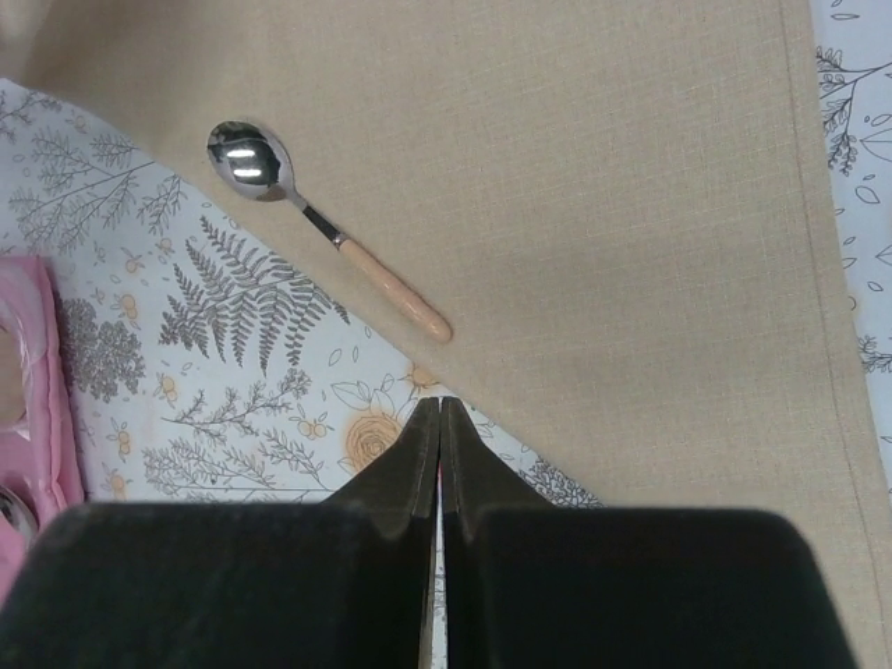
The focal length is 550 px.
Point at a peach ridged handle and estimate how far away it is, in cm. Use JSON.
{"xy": [404, 298], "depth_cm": 28.3}
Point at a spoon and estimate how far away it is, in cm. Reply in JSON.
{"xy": [248, 159], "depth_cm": 27.7}
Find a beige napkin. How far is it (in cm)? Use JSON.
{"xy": [593, 174], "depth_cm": 24.8}
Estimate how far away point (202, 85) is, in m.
0.310
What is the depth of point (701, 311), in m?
0.242
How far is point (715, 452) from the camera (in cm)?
25.0
